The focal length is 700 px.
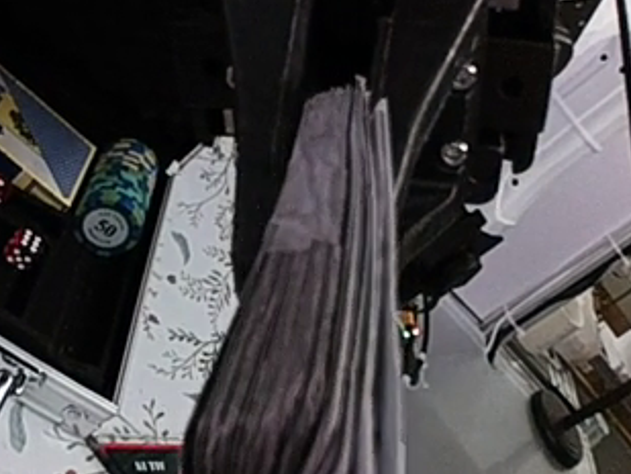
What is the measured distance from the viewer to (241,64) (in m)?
0.14

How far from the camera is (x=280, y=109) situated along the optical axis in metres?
0.13

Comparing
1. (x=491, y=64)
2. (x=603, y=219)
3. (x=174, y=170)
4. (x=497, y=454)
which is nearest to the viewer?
(x=491, y=64)

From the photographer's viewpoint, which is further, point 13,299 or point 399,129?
point 13,299

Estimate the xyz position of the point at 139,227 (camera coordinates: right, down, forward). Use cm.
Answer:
(-10.0, -0.5, 38.9)

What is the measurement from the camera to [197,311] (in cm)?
44.7

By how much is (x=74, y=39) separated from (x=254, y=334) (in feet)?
1.24

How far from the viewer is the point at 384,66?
0.430ft

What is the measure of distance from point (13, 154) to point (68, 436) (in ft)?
0.51

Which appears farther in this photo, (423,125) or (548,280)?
(548,280)

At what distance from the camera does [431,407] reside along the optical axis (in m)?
0.62

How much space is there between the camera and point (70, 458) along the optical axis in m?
0.30

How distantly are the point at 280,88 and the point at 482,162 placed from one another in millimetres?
72

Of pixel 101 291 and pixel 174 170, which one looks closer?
pixel 101 291

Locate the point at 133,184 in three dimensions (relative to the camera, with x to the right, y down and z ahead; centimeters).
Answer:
(-10.6, -3.0, 39.5)

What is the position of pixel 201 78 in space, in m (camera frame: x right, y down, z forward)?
(-0.032, -0.045, 0.190)

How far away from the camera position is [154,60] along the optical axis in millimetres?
411

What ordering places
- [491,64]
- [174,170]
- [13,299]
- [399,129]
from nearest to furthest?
[399,129], [491,64], [13,299], [174,170]

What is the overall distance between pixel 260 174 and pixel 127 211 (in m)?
0.27

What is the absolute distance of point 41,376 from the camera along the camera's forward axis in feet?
0.92

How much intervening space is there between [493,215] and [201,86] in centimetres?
36.6

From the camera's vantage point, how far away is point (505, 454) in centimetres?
68.7

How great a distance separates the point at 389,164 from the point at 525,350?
0.93m
